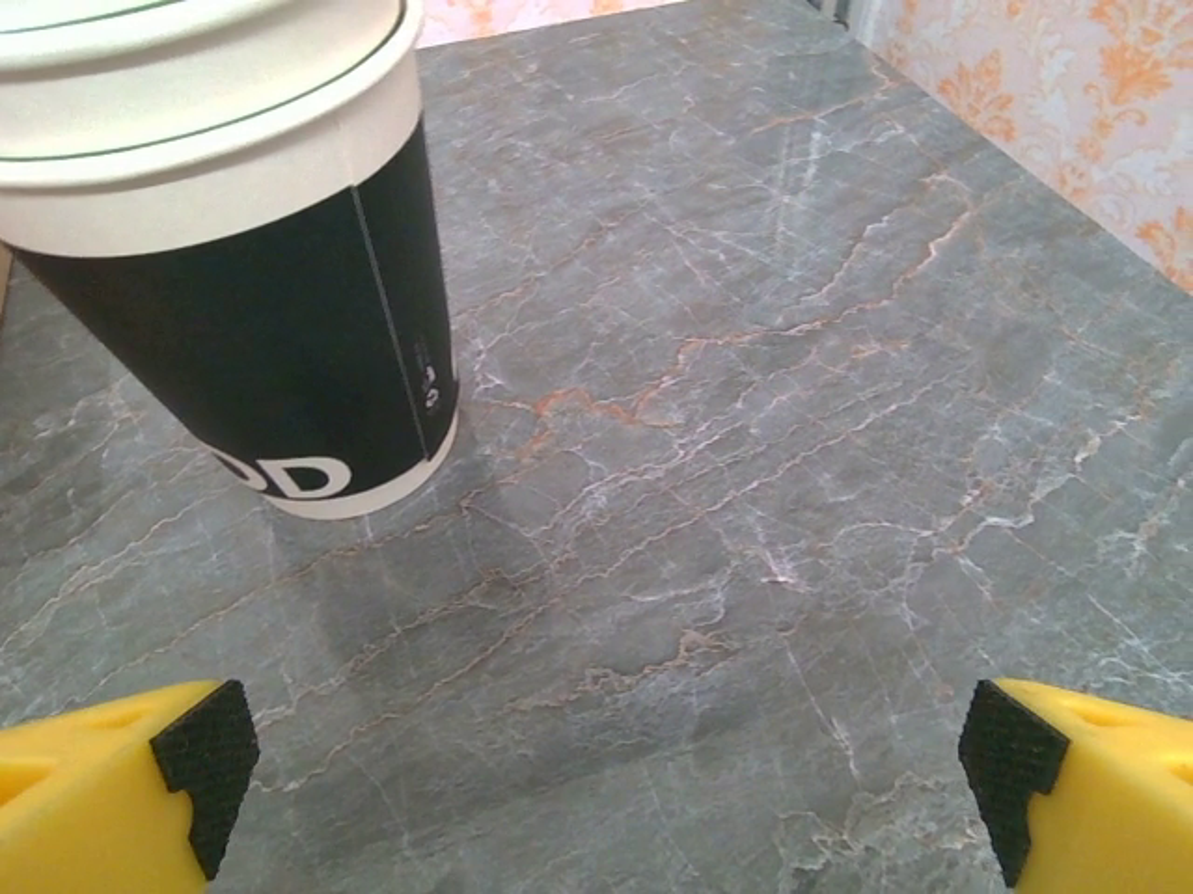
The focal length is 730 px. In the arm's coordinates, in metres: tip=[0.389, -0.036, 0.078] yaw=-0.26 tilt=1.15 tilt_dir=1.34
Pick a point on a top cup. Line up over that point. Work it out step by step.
Top cup: pixel (105, 75)
Spot straight below the gripper: (628, 830)
Error right in the image ≈ -0.067 m
Error up in the image ≈ 0.072 m
Image right, in the arm's axes = (cos(yaw), sin(yaw)) = (cos(-0.26), sin(-0.26)) = (0.966, -0.257)
Image up, in the arm's axes = (-sin(yaw), cos(yaw)) = (0.257, 0.966)
Move = error right × image right + error up × image up = -0.067 × (0.966, -0.257) + 0.072 × (0.257, 0.966) = (-0.046, 0.087) m
Target = tip + move = (0.389, -0.036) + (-0.046, 0.087) = (0.343, 0.051) m
Length of the move = √((-0.046)² + 0.087²) = 0.098 m
Lined up before the move (within 0.02 m)? 0.098 ≥ 0.02, so no
